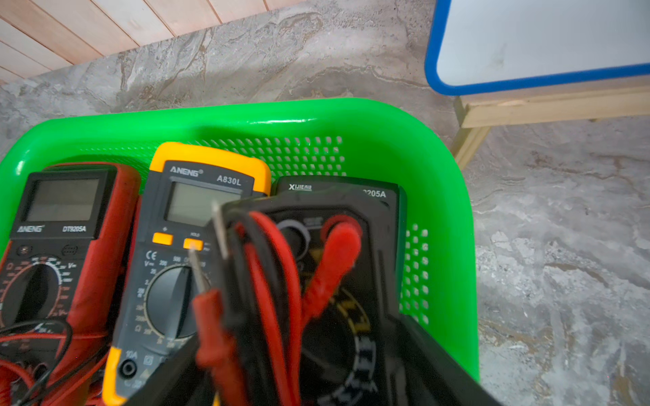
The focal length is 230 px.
How far ahead, along the approach direction, is the multimeter at (195, 175) from the gripper fingers? approximately 6.2 cm
Please give the three-axis offset from the jaws to the bright green basket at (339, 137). 1.7 cm right, 5.5 cm up, 9.1 cm forward
The multimeter at (195, 175) - right of the hand or not? (Y/N) N
in gripper frame, up/down to the multimeter at (195, 175)? 4.1 cm up
